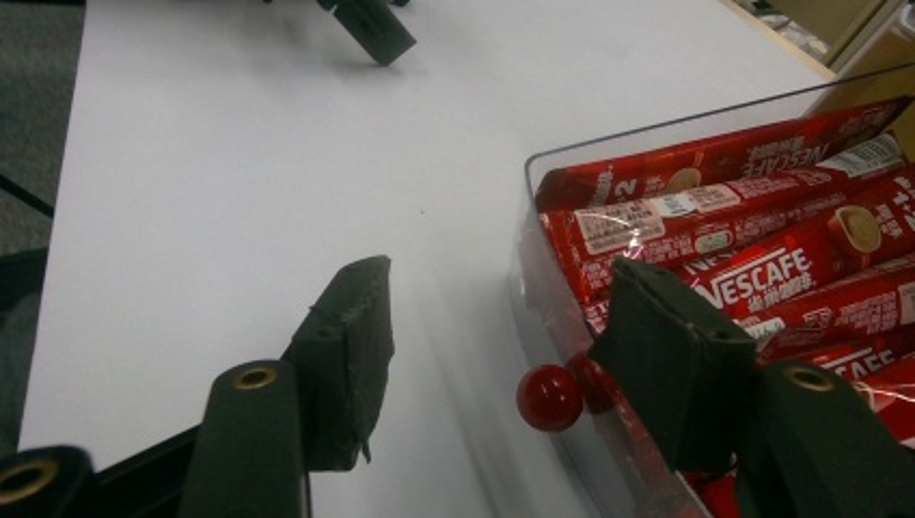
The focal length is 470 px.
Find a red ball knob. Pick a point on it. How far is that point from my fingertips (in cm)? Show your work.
Where the fingertips would meet: at (493, 286), depth ≈ 11.2 cm
Red ball knob: at (547, 398), depth ≈ 11.8 cm
Forward = object depth - fingertip depth = 11.8 - 11.2 = 0.6 cm
Right of the fingertips ≈ 1.4 cm
Down from the fingertips ≈ 2.9 cm
Straight-line distance = √(forward² + right² + down²) = √(0.6² + 1.4² + 2.9²) = 3.3 cm
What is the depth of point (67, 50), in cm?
107.1
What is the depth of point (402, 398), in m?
0.148
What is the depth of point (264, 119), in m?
0.215
